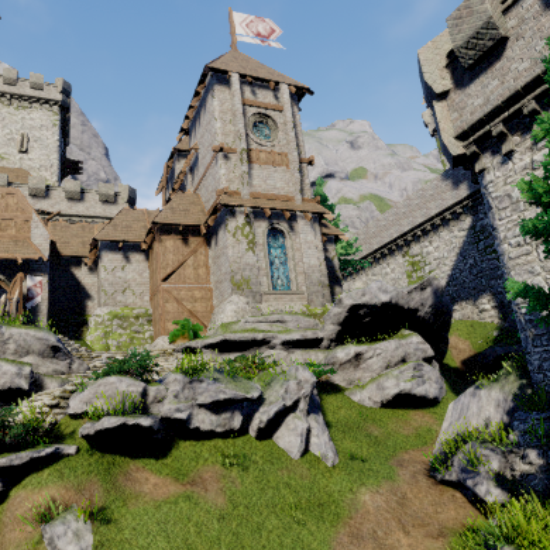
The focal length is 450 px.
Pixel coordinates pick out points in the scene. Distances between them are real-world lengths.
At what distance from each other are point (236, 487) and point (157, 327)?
15075 millimetres

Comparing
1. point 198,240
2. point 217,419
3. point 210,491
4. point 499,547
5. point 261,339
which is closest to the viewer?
point 499,547

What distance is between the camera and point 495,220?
43.3 ft

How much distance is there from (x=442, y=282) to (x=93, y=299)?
69.1 feet

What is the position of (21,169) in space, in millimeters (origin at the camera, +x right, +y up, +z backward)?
(-26102, 10849, -46396)

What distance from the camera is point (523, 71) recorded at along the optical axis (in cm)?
1198

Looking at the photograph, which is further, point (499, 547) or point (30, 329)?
point (30, 329)

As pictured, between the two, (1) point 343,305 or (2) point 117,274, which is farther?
(2) point 117,274

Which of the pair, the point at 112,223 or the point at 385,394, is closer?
the point at 385,394

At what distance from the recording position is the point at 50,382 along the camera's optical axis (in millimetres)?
17319

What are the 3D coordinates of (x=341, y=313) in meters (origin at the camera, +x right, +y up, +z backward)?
(3.17, -1.83, -21.32)

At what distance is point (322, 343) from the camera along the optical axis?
2185cm

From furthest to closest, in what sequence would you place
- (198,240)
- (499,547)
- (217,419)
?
(198,240) → (217,419) → (499,547)

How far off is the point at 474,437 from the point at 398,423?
526 centimetres

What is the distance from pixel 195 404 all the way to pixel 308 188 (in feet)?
58.8

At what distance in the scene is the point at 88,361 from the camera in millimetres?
20090

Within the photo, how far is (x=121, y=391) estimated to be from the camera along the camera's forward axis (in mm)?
12233

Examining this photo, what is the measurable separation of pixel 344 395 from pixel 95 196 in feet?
112

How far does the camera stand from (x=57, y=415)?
1300 cm

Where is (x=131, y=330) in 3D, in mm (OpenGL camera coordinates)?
(-8341, -3245, -26235)

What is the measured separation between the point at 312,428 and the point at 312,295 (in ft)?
37.9

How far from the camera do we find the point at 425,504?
1239cm

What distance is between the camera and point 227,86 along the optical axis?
2789 centimetres
